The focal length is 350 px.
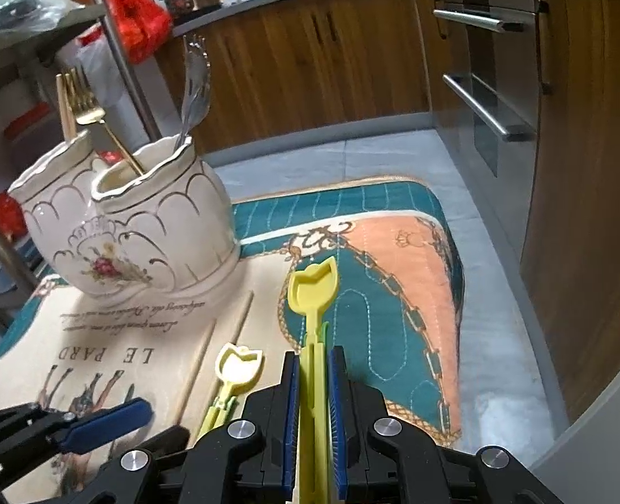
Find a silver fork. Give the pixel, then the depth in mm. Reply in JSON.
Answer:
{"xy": [194, 89], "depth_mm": 197}

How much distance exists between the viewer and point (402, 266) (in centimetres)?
21.1

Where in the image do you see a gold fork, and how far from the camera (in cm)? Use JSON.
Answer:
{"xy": [86, 100], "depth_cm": 22.1}

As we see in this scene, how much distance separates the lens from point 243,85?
4.861 feet

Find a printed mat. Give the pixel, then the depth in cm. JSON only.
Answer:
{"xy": [372, 242], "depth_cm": 23.5}

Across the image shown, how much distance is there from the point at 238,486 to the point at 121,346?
0.666 feet

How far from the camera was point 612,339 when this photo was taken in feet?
0.996

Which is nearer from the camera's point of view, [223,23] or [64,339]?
[64,339]

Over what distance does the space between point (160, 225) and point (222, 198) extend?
5.0 cm

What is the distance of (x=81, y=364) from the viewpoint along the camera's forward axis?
0.713ft

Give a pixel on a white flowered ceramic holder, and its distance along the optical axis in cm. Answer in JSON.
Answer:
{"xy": [146, 236], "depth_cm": 19.8}

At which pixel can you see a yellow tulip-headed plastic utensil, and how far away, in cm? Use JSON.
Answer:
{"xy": [236, 364], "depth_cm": 18.8}

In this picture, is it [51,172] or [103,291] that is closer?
[51,172]

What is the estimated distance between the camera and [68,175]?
20.1 cm

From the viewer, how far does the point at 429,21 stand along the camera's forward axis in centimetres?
103.2

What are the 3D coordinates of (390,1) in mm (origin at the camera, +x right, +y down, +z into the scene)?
(326, -1060, 1161)

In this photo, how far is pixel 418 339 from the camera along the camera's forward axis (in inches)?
6.70

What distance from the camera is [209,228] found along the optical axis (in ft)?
0.724

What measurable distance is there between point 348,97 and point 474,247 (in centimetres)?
94.9

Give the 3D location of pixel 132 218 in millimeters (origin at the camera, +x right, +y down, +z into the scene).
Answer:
(-109, -22, 194)

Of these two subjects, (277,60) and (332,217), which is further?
(277,60)

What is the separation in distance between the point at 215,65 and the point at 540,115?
141.9 cm
